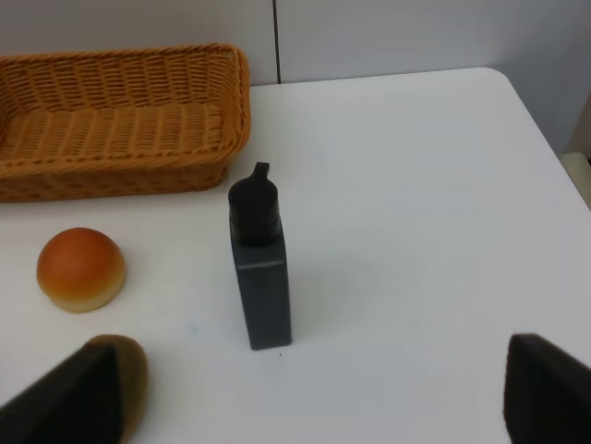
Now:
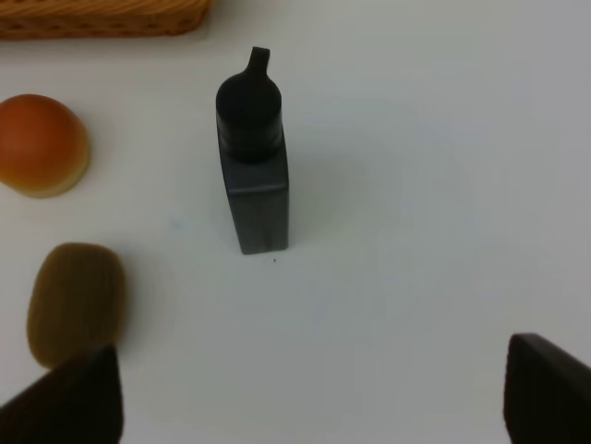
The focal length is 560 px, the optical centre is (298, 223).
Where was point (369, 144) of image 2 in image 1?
[361, 261]
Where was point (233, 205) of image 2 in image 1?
[241, 282]
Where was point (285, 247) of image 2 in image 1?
[290, 340]
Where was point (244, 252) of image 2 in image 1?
[253, 348]
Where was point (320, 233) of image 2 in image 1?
[322, 332]
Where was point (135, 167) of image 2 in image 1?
[162, 286]
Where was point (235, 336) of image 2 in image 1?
[246, 423]
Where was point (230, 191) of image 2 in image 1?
[239, 268]
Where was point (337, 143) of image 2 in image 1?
[333, 261]
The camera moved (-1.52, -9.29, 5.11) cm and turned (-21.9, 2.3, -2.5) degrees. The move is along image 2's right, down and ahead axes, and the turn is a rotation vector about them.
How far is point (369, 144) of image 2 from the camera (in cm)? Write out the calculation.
Match in image 1: (361, 261)
Lens distortion: small
Corrected for the turn = (361, 261) rotated by (21.9, -2.3, 2.5) degrees = (344, 44)
Disparity in y = 44 - 144 = -100 px
Pixels from centre = 44 - 223 = -179 px
Depth = (focal length * move down - pixels from centre * move ahead) / disparity = (560 * (-9.29) - (-179) * 5.11) / (-100) = (-5202.4 - (-914.69)) / (-100) = -4287.71 / (-100) = 42.9 cm
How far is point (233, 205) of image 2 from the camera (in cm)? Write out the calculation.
Match in image 1: (241, 282)
Lens distortion: small
Corrected for the turn = (241, 282) rotated by (21.9, -2.3, 2.5) degrees = (218, 60)
Disparity in y = 60 - 205 = -145 px
Pixels from centre = 60 - 223 = -163 px
Depth = (focal length * move down - pixels from centre * move ahead) / disparity = (560 * (-9.29) - (-163) * 5.11) / (-145) = (-5202.4 - (-832.93)) / (-145) = -4369.47 / (-145) = 30.1 cm
